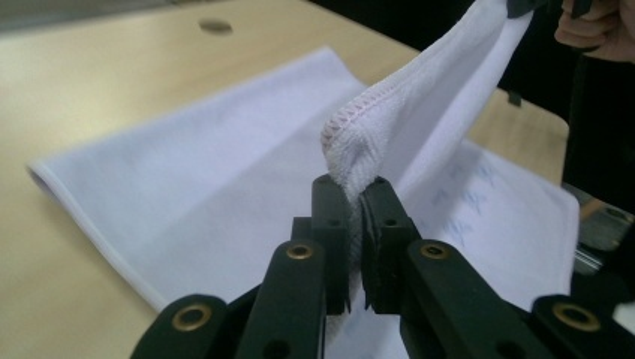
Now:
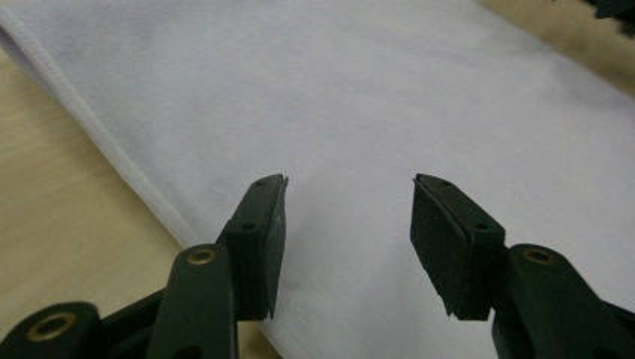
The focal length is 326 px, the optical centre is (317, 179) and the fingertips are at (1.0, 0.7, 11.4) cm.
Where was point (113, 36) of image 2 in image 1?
[109, 167]
